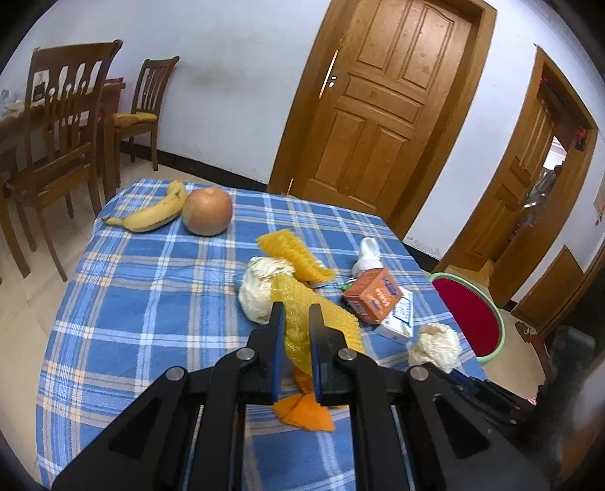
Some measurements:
is the point at [448, 297] further away than 0.91m from cam Answer: No
is the point at [368, 179] further away than 4m from cam Answer: No
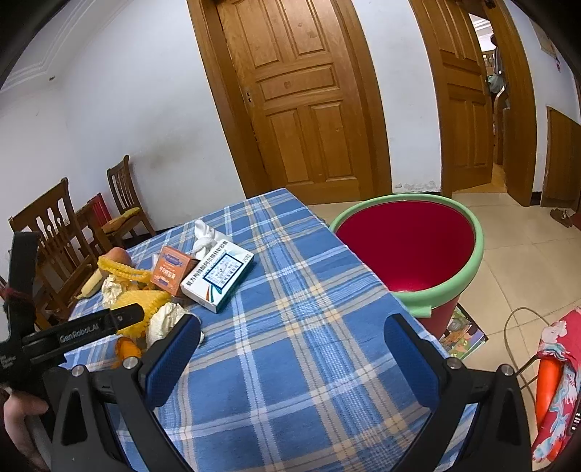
is the point at [431, 155] further away than 2m from cam Answer: No
is the point at [154, 89] further away than 0.5m from cam Answer: Yes
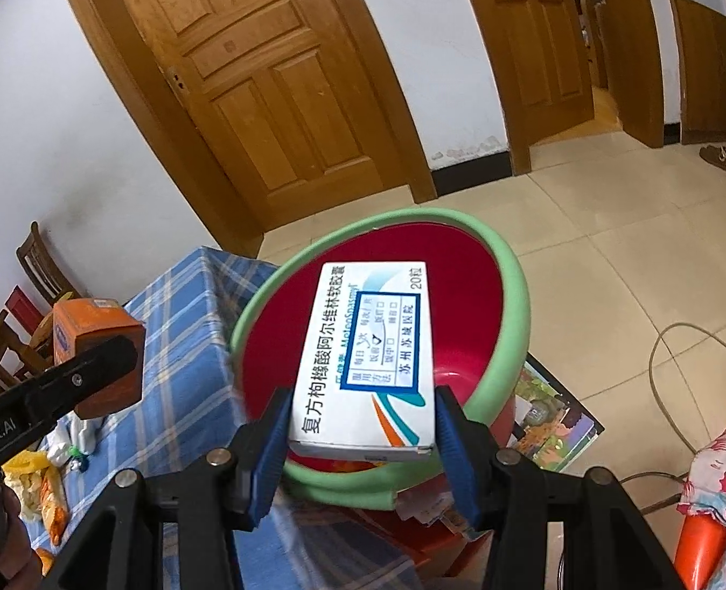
is the point at [327, 194] further away than 2m from cam Answer: No
is the point at [538, 379] further away than 0.26m from cam Answer: Yes
